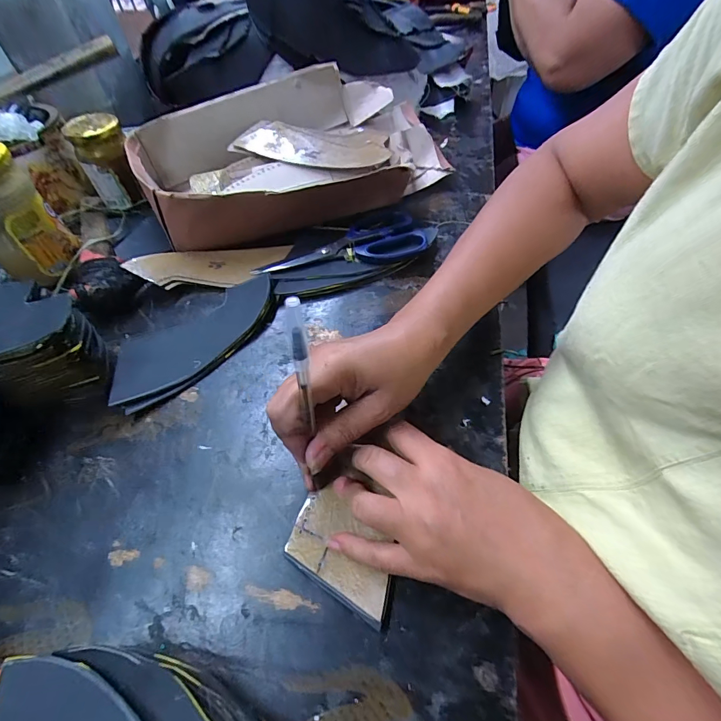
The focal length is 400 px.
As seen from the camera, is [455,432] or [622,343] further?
[455,432]

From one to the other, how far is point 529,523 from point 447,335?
5.09 inches

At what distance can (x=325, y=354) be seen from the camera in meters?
0.249

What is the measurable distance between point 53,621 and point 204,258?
343 mm

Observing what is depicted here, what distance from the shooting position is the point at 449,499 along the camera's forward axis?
0.230 metres

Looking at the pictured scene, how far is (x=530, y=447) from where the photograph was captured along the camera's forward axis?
302 millimetres

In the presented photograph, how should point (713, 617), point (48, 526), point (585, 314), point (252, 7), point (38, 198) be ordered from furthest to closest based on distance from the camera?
point (252, 7) > point (38, 198) > point (48, 526) > point (585, 314) > point (713, 617)

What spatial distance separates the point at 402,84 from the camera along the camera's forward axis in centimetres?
60.0

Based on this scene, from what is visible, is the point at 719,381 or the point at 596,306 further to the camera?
the point at 596,306

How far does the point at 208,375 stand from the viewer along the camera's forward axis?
1.184 ft

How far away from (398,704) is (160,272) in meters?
0.414

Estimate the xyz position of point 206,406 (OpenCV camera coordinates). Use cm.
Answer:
(-13.2, 4.0, 34.1)

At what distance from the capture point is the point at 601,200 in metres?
0.333

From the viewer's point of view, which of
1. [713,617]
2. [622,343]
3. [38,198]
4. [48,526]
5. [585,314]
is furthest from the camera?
[38,198]

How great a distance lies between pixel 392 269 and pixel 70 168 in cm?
42.0

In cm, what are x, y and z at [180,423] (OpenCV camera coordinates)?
(-15.1, 5.3, 33.1)

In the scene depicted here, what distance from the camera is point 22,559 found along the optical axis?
27.5 centimetres

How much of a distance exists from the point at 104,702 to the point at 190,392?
0.700ft

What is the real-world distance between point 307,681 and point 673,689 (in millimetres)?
181

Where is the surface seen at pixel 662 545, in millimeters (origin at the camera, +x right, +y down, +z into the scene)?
(143, 88, 187)

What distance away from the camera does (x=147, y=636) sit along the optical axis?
24.5cm

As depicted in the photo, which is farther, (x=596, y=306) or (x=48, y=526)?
(x=48, y=526)

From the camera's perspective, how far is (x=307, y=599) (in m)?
0.251
